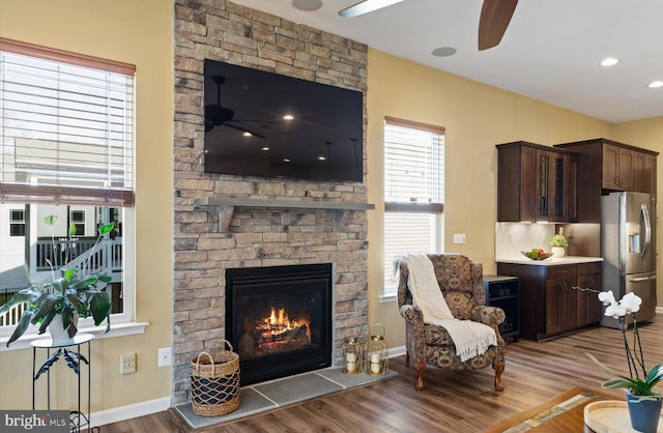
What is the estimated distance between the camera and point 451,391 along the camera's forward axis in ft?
11.6

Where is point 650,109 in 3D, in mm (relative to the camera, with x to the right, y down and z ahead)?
(4505, -1516, 6562)

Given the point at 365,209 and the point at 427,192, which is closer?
the point at 365,209

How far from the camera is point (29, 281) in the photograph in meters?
2.85

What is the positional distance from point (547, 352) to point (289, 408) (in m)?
2.87

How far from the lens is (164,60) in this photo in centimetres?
321

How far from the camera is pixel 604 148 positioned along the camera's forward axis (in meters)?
5.91

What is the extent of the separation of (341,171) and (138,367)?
2.17m

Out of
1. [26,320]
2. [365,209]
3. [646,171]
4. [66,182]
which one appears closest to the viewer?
[26,320]

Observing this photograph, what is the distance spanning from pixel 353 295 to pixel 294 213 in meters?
0.95

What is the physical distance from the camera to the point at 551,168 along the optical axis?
573 cm

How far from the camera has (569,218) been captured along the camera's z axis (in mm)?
6047

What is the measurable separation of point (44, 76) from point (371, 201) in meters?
2.72

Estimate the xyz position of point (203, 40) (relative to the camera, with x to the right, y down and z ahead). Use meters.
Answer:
(-0.92, -1.26, 3.32)

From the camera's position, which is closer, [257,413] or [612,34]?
[257,413]

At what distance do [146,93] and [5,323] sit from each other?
1.66 metres

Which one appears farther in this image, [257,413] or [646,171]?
[646,171]

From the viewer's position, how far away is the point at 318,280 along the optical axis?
3953mm

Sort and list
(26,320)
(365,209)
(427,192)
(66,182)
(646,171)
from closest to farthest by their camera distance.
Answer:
(26,320), (66,182), (365,209), (427,192), (646,171)

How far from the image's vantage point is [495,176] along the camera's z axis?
18.3 feet

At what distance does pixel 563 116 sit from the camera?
21.5ft

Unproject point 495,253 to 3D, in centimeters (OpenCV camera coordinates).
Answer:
(197, 44, 557)

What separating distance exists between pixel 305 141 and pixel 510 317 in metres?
3.09
